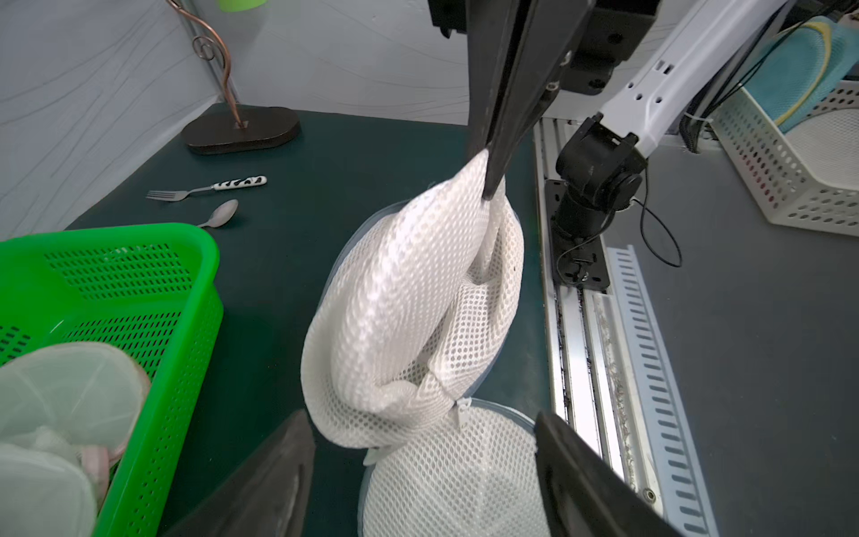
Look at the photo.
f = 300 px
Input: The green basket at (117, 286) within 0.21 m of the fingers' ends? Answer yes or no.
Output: no
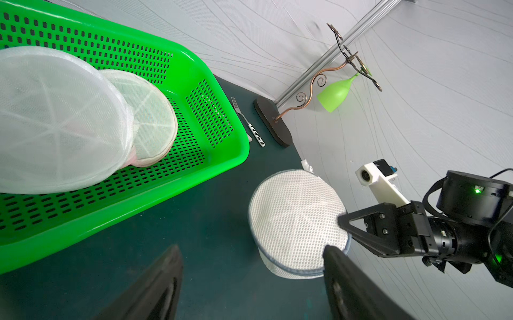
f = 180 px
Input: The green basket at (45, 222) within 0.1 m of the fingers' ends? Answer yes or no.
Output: no
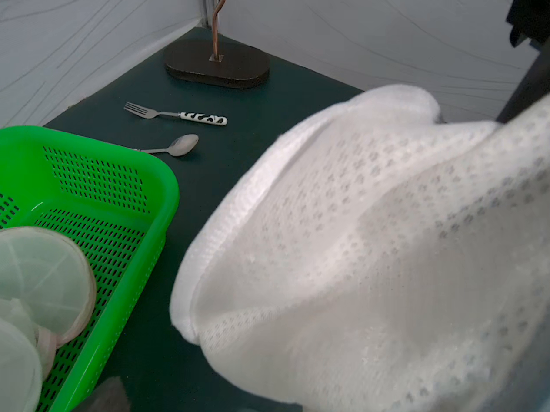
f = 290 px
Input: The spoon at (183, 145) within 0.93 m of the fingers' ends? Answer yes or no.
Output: yes
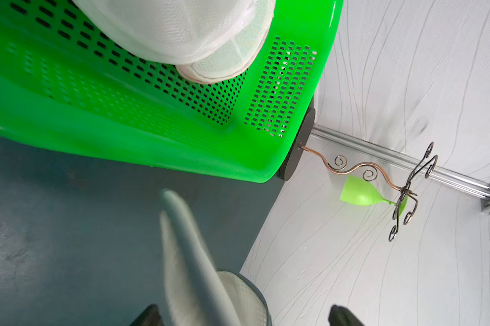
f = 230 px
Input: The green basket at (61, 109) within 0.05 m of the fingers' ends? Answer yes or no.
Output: no
